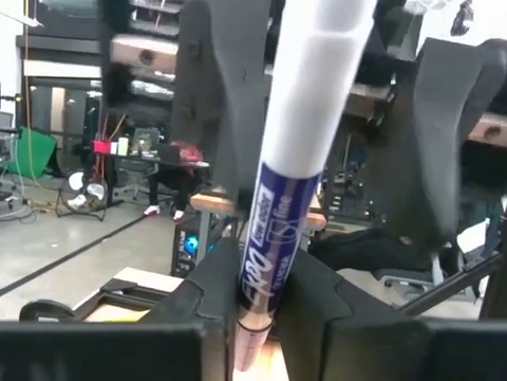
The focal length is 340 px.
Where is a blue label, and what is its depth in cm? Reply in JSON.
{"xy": [283, 194], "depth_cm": 5.9}
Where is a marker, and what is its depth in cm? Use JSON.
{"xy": [325, 28], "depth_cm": 4.1}
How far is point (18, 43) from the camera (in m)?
4.725
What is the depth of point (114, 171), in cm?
449.5
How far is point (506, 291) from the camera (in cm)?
55.9
